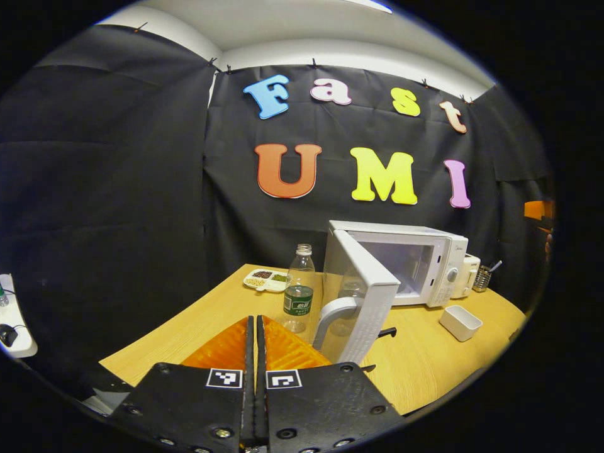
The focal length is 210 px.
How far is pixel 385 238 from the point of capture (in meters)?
0.461

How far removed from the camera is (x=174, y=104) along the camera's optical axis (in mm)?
587

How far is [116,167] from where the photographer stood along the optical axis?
1.406 feet

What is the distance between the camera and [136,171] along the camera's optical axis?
1.659 ft

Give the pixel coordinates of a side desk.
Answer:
[2, 314]

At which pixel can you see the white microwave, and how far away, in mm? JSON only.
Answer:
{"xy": [430, 261], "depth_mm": 465}

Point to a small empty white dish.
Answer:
(460, 322)

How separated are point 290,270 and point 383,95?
1.173 m

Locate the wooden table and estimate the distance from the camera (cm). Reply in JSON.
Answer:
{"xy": [213, 321], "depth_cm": 36.2}

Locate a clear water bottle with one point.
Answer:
(299, 286)

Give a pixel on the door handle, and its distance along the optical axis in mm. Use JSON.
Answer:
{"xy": [333, 314], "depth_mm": 172}

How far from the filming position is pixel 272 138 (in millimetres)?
869

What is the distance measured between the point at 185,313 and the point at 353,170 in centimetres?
89.3

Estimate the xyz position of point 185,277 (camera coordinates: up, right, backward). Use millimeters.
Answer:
(-259, -503, -753)

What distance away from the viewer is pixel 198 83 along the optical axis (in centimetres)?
66.9

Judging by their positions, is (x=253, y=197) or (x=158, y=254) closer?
(x=158, y=254)

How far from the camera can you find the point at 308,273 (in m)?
0.372

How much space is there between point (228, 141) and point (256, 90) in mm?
403

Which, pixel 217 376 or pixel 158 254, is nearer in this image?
pixel 217 376

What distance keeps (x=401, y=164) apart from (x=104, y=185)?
4.068 ft

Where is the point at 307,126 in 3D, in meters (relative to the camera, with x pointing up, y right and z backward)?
(0.548, 0.052, -0.874)

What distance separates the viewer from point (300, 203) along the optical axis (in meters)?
0.882

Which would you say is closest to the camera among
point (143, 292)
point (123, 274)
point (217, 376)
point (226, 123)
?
point (217, 376)
